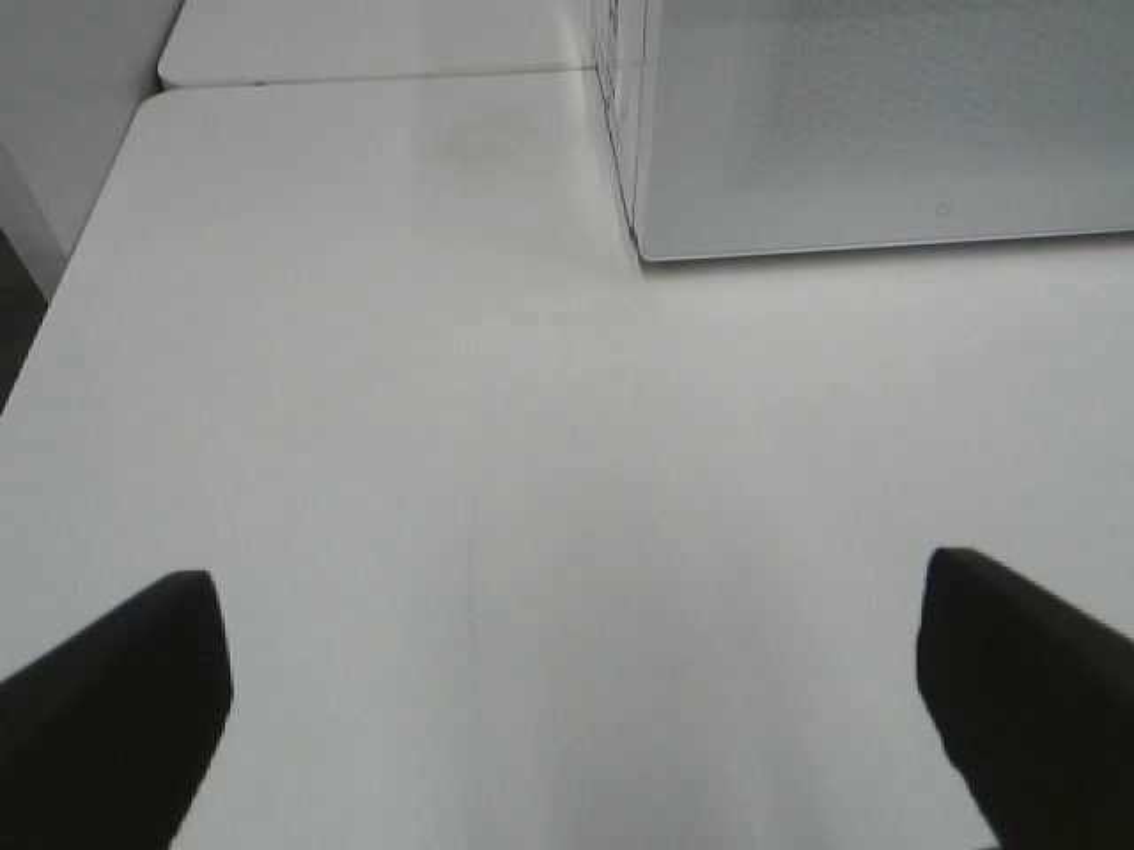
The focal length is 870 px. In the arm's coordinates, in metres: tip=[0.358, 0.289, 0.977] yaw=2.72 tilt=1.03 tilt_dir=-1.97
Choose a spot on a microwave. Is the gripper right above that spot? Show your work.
Microwave: pixel (776, 124)
Going straight down, the gripper lands: below the image
Error right in the image ≈ 0.111 m
Error up in the image ≈ 0.344 m
Image right, in the arm's axes = (cos(yaw), sin(yaw)) = (cos(2.72), sin(2.72)) = (-0.912, 0.409)
Image up, in the arm's axes = (-sin(yaw), cos(yaw)) = (-0.409, -0.912)
Move = error right · image right + error up · image up = 0.111 · (-0.912, 0.409) + 0.344 · (-0.409, -0.912) = (-0.242, -0.268) m
New position = tip + move = (0.358, 0.289) + (-0.242, -0.268) = (0.116, 0.021) m
Distance to move = √((-0.242)² + (-0.268)²) = 0.361 m
Lined up (within 0.02 m)? 0.361 ≥ 0.02, so no
